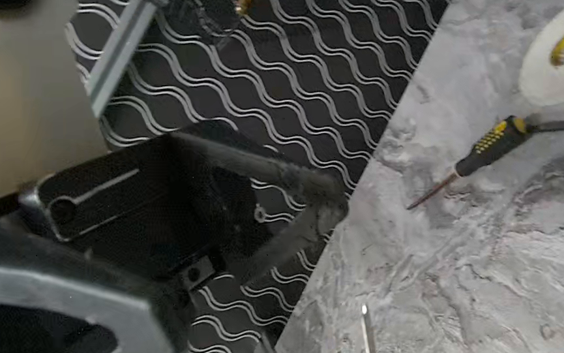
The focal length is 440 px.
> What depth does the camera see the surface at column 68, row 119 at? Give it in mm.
179 millimeters
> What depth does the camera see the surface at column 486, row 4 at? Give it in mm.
631 millimeters
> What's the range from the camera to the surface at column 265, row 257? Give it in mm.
184 millimeters
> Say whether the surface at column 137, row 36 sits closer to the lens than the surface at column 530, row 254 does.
No
